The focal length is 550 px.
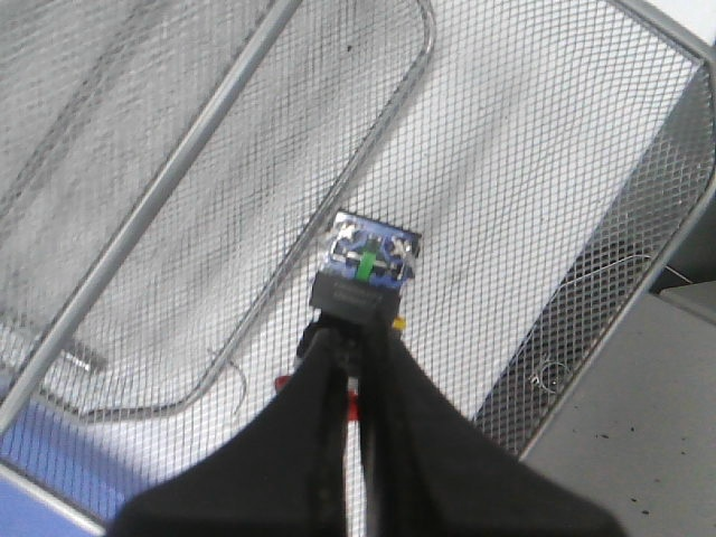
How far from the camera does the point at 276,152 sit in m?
0.310

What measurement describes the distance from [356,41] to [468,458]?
0.280 metres

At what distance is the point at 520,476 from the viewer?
67 millimetres

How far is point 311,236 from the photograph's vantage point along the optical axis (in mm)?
312

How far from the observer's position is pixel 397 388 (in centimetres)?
9.1

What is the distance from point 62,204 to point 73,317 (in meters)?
0.180

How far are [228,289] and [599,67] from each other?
242 millimetres

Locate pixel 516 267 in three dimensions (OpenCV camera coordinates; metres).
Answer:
(0.088, 0.014, 0.308)

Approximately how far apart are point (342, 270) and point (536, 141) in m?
0.168

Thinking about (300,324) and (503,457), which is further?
(300,324)

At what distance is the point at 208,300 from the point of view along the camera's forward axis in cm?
31.3

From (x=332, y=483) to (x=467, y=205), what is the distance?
0.827ft

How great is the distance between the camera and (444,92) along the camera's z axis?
0.311 metres

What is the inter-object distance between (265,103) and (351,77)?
0.051 m

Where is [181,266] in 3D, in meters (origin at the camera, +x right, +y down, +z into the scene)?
(-0.100, 0.013, 0.311)

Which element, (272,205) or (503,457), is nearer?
(503,457)

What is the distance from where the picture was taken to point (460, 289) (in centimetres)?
30.9

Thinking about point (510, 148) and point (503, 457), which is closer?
point (503, 457)

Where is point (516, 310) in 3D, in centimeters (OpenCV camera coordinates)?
(8.8, 3.7, 30.8)

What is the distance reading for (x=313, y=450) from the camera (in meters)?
0.072

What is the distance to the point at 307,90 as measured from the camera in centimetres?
31.0
